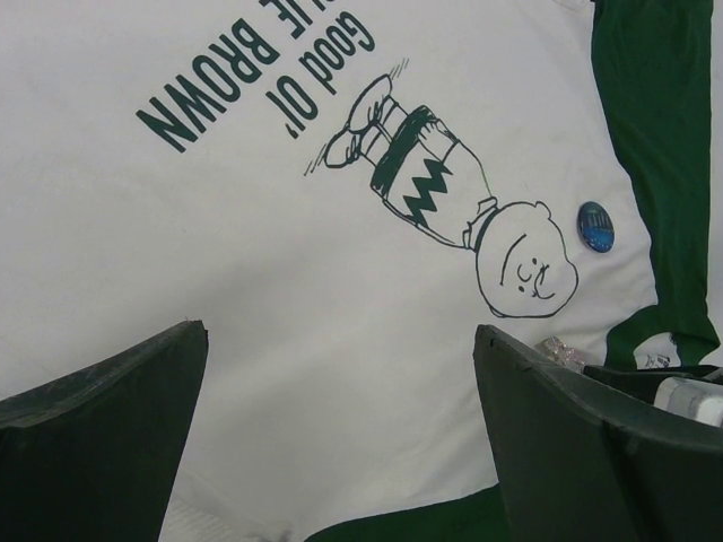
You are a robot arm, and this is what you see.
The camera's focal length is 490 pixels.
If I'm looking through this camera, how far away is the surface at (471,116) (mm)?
359 millimeters

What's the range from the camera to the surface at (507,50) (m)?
0.386 meters

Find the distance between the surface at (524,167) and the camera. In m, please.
0.377 meters

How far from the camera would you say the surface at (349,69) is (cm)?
31.5 centimeters

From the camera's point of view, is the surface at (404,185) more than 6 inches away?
Yep

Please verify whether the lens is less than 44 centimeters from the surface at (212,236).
Yep

